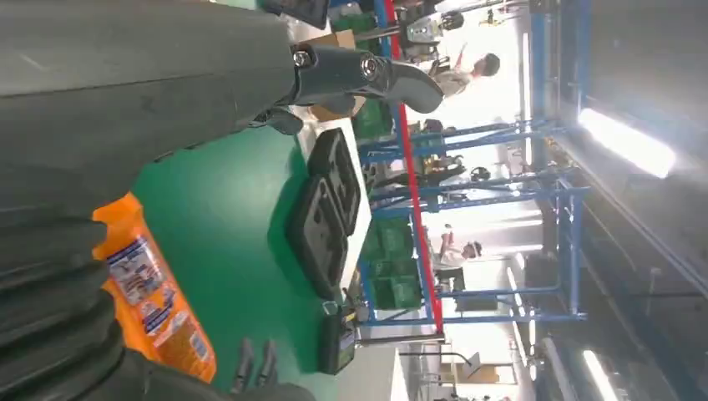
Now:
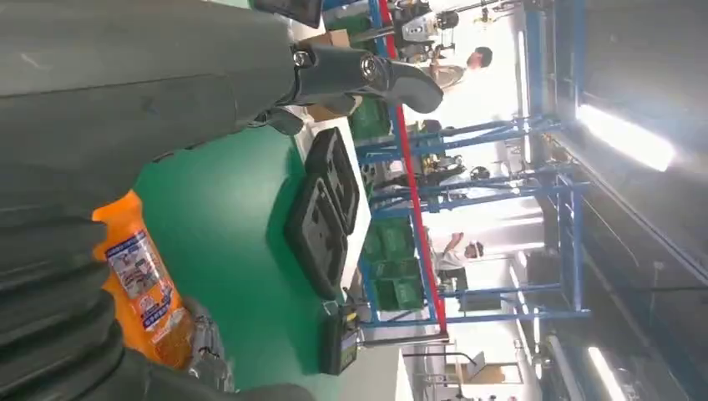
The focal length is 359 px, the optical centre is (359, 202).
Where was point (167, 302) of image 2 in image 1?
[169, 306]
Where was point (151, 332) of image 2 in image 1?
[153, 337]
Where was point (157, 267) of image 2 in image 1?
[159, 271]
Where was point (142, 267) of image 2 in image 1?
[142, 273]
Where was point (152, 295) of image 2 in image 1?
[154, 300]
